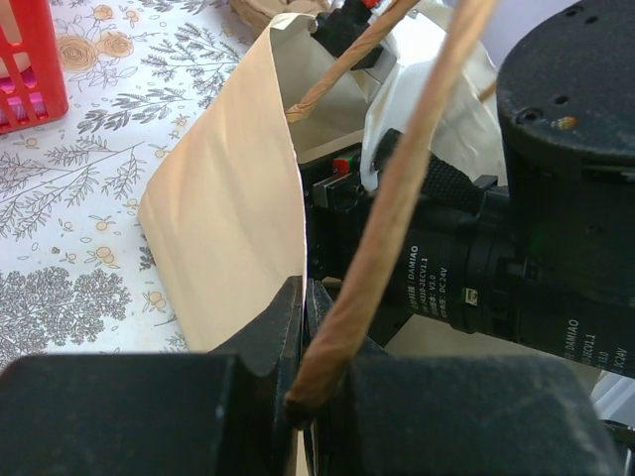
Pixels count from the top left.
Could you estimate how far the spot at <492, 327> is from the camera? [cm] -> The spot at <492, 327> has a depth from the camera of 15.4 centimetres.
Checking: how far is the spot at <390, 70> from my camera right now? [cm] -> The spot at <390, 70> is at a depth of 16.5 centimetres.
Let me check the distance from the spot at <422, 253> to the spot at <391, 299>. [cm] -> The segment joining the spot at <422, 253> and the spot at <391, 299> has a length of 2.9 centimetres.
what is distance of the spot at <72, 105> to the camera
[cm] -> The spot at <72, 105> is at a depth of 36.2 centimetres.
